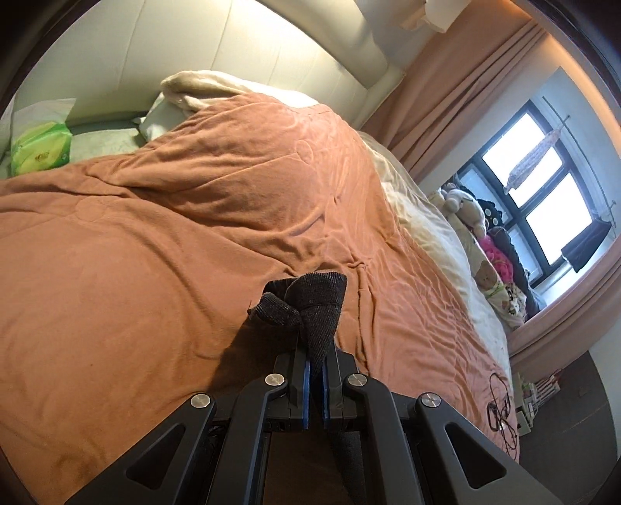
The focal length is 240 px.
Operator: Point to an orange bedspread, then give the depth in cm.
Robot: (175, 233), 28 cm
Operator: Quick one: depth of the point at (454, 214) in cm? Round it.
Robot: 125 cm
